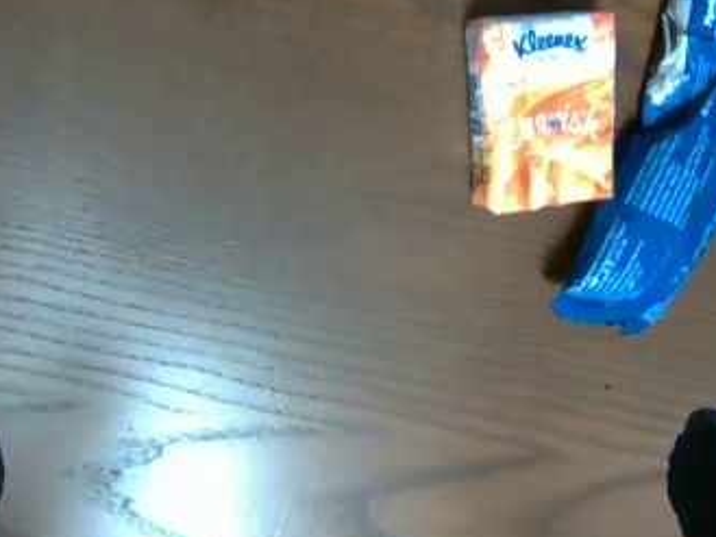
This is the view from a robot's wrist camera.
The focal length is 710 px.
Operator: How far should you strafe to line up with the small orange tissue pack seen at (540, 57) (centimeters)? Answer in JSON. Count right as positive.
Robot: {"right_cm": 7.8}
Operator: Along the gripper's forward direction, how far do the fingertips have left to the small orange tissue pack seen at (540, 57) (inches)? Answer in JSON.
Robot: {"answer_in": 7.3}
